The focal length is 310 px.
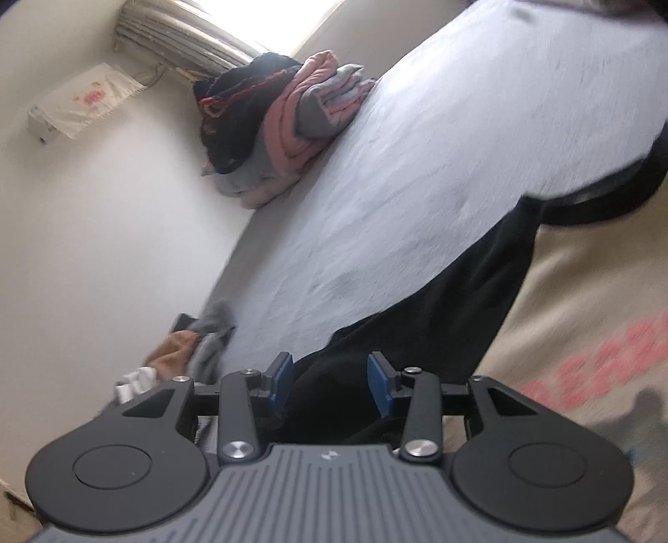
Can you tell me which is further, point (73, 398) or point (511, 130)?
point (73, 398)

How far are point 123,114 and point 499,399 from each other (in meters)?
2.57

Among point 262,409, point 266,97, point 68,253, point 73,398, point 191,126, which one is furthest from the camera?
point 191,126

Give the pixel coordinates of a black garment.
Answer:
(439, 309)

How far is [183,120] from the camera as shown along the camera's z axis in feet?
6.56

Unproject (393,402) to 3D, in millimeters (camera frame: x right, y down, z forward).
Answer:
(20, 38, 94)

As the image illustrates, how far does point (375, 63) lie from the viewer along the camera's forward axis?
1.79 meters

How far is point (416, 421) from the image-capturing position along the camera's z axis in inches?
2.74

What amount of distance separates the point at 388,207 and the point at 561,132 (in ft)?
0.88

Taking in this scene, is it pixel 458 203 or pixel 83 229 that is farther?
pixel 83 229

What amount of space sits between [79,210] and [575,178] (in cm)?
210.0

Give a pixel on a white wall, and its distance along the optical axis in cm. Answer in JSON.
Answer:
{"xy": [104, 234], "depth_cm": 146.0}

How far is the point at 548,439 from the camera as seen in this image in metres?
0.05

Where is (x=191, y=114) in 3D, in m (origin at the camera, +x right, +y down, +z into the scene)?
(-1.113, -1.353, 2.059)

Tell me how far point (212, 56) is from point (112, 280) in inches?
69.05

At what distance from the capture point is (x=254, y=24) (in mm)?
1748

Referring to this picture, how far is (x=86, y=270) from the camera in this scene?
134.0cm

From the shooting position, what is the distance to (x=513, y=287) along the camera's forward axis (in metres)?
0.18

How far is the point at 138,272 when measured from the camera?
155.2 cm
